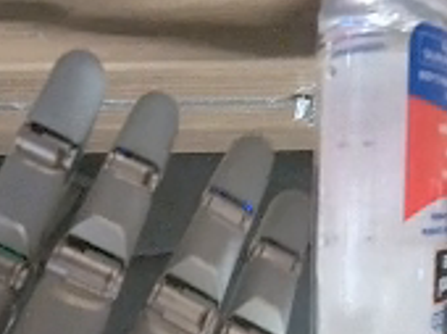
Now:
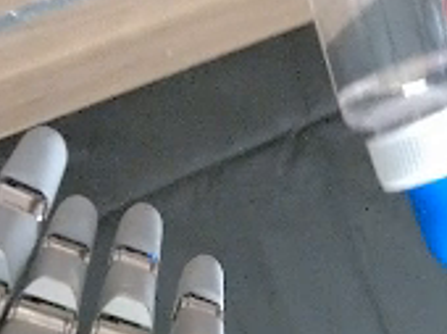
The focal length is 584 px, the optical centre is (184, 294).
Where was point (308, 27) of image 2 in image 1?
hidden
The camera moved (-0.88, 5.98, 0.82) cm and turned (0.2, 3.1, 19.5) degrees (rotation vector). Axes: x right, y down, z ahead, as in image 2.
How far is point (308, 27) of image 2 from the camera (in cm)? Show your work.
In image 1: hidden, so can't triangulate
Estimated depth ≈ 54.4 cm
